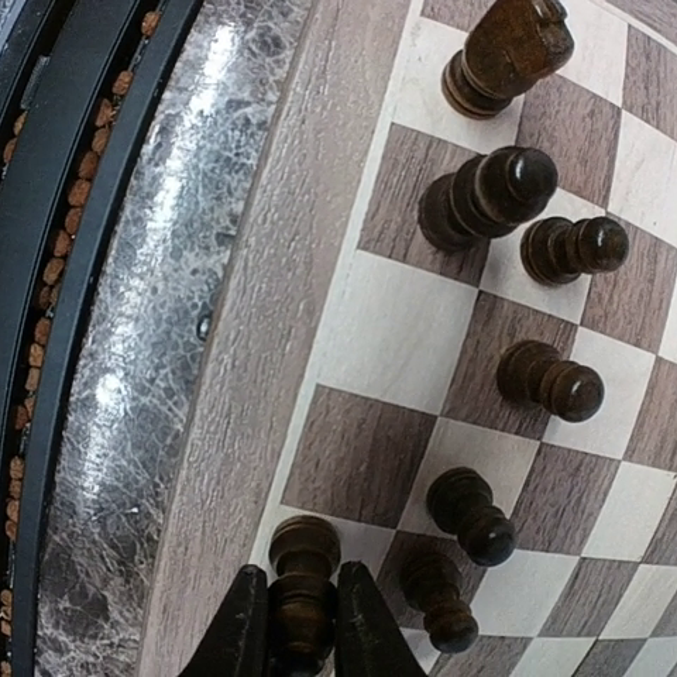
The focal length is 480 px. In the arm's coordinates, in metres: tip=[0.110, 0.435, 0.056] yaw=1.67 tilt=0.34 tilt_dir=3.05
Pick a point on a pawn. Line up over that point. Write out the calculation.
Pawn: pixel (459, 499)
Spot straight below the gripper: (297, 544)
Offset right in the image ≈ 0.037 m
Offset up in the image ≈ 0.014 m
Image right, in the arm's axes = (cos(yaw), sin(yaw)) = (cos(1.67), sin(1.67)) = (-0.099, 0.995)
Image up, in the arm's axes = (-sin(yaw), cos(yaw)) = (-0.995, -0.099)
Move = offset right × image right + offset up × image up = 0.037 × (-0.099, 0.995) + 0.014 × (-0.995, -0.099) = (-0.018, 0.035) m
New position = tip + move = (0.110, 0.435) + (-0.018, 0.035) = (0.092, 0.470) m
Distance to move = √((-0.018)² + 0.035²) = 0.039 m
Already lined up (within 0.02 m)? 0.039 ≥ 0.02, so no
